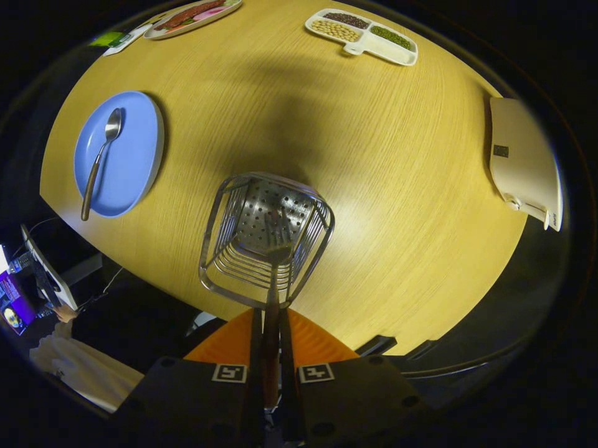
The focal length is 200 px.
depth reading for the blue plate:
7.5 inches
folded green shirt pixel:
not in view
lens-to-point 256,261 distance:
9.4 inches
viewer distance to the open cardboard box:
not in this picture
